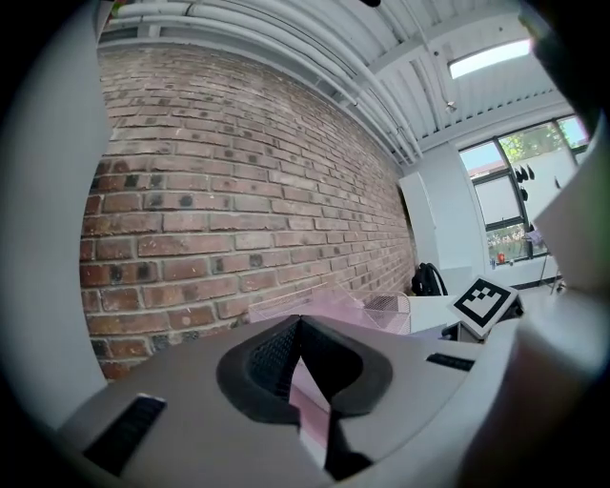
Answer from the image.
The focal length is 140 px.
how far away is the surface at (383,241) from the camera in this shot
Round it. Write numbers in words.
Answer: ninety-eight centimetres
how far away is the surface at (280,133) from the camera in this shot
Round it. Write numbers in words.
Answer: fifty-five centimetres
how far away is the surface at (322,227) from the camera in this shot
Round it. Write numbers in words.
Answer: sixty centimetres
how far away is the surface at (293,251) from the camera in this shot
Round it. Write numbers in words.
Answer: forty-nine centimetres
